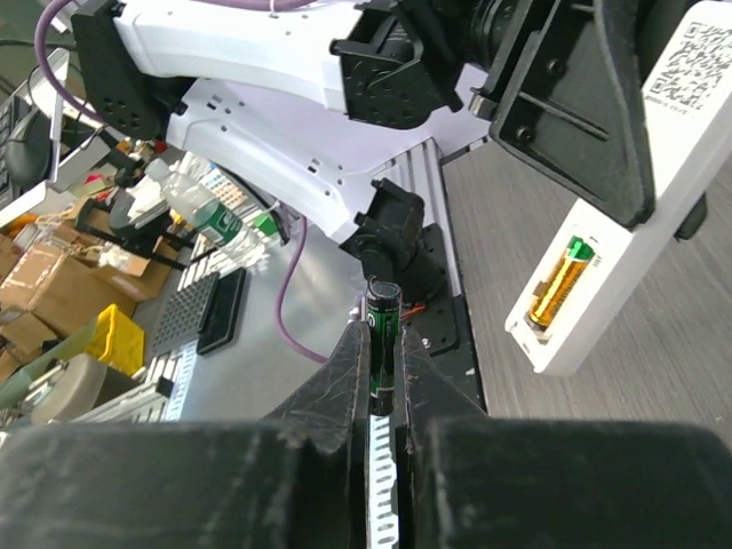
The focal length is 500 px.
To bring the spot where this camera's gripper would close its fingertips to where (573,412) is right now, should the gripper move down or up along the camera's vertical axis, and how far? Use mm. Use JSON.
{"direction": "down", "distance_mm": 101}

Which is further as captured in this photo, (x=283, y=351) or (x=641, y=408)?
(x=283, y=351)

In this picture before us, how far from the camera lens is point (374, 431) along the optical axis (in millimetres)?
92

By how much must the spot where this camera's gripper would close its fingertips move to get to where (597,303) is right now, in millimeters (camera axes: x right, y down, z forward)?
(85, -6, 39)

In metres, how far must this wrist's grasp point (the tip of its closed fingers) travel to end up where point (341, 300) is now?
0.547

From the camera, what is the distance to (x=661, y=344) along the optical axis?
0.398m

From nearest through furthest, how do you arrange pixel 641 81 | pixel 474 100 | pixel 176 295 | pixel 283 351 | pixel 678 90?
pixel 678 90 → pixel 641 81 → pixel 474 100 → pixel 283 351 → pixel 176 295

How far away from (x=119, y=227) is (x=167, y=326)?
2.710 ft

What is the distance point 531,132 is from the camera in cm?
21.8

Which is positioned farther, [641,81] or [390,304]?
[641,81]

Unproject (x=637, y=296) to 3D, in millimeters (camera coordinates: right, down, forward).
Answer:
(249, 21, 436)

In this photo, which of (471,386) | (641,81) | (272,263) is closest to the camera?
(641,81)

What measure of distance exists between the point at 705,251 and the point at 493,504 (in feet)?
1.617

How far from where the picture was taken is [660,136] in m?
0.168

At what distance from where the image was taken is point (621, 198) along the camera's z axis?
0.173m

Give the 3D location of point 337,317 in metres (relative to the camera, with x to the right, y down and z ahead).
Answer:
(-0.037, 0.058, 0.676)

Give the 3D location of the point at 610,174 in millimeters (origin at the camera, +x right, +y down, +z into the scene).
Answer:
(91, -37, 179)

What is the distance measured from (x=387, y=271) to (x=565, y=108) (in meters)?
0.324

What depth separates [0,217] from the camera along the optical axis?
0.636 m

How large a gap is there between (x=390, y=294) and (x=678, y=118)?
0.120 meters

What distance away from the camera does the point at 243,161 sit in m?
0.469

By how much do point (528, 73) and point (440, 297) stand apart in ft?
1.242

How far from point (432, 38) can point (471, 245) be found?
0.333 meters

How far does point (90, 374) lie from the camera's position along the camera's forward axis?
225.2 centimetres

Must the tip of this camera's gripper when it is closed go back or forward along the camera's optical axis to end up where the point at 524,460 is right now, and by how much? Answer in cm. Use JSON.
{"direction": "back", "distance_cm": 11.8}

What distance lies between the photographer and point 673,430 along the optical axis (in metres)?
0.033

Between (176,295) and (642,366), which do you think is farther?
(176,295)
